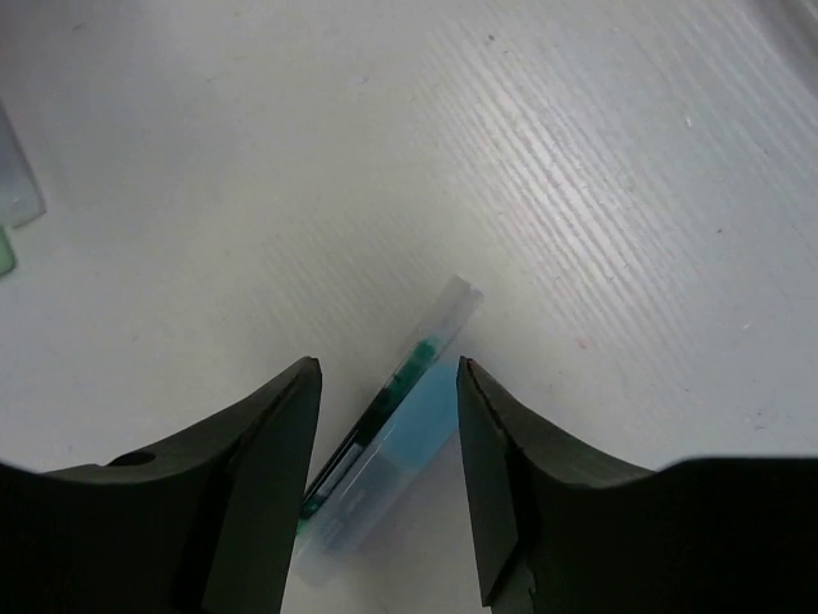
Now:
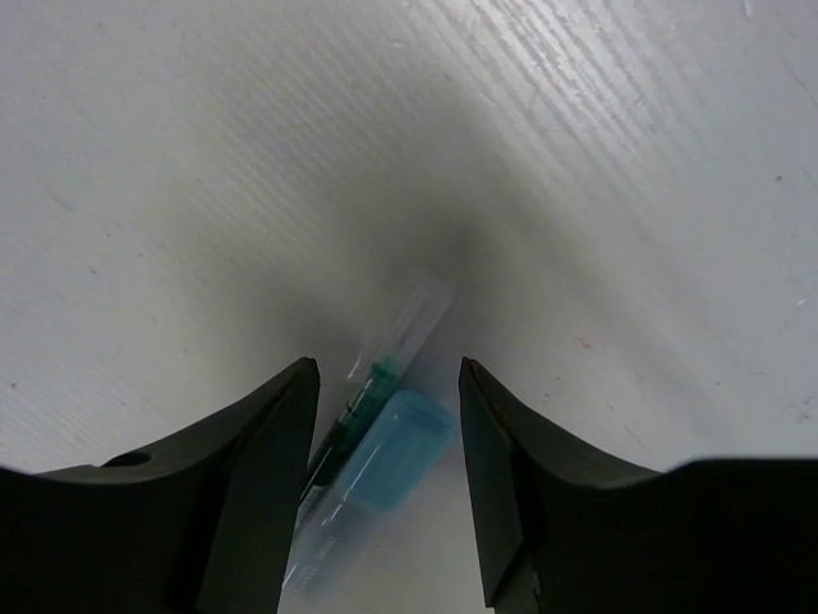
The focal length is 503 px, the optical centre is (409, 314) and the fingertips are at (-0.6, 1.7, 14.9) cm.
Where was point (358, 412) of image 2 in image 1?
[402, 378]
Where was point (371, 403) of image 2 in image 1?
[414, 370]
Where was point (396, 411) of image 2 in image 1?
[433, 380]
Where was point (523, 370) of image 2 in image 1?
[532, 364]
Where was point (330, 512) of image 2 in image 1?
[364, 464]
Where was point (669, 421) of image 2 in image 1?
[648, 419]
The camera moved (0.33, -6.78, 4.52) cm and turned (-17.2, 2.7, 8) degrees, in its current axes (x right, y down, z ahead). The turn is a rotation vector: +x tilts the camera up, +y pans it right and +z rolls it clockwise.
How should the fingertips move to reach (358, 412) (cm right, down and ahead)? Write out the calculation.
In image 1: (402, 378)
Lens distortion: small
Without the rotation = (402, 378) rotated by (17.2, -2.7, -8) degrees = (376, 228)
Parallax in y = 228 - 412 = -184 px
Pixels from centre = 228 - 314 = -86 px
Depth = (focal length · move down - pixels from centre · move ahead) / parallax = (503 · (-6.78) - (-86) · 4.52) / (-184) = (-3410.34 - (-388.72)) / (-184) = -3021.62 / (-184) = 16.4 cm
Right of the camera = (x - centre x) · depth / focal length = (358 - 409) · 16.4 / 503 = -1.7 cm
Down from the camera = (y - centre y) · depth / focal length = (412 - 314) · 16.4 / 503 = 3.2 cm
From the fingertips = (right, down, depth) - fingertips = (-1.7, 3.2, 16.4) - (-0.6, 1.7, 14.9) = (-1.1, 1.5, 1.5) cm
Would closing now pinch that exact spot? no
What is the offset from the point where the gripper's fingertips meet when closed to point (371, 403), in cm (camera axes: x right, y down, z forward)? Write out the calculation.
In image 1: (414, 370)
Lens distortion: small
Without the rotation = (414, 370) rotated by (17.2, -2.7, -8) degrees = (387, 219)
Parallax in y = 219 - 403 = -184 px
Pixels from centre = 219 - 314 = -95 px
Depth = (focal length · move down - pixels from centre · move ahead) / parallax = (503 · (-6.78) - (-95) · 4.52) / (-184) = (-3410.34 - (-429.4)) / (-184) = -2980.94 / (-184) = 16.2 cm
Right of the camera = (x - centre x) · depth / focal length = (371 - 409) · 16.2 / 503 = -1.2 cm
Down from the camera = (y - centre y) · depth / focal length = (403 - 314) · 16.2 / 503 = 2.9 cm
From the fingertips = (right, down, depth) - fingertips = (-1.2, 2.9, 16.2) - (-0.6, 1.7, 14.9) = (-0.6, 1.2, 1.3) cm
Would closing now pinch that exact spot? maybe
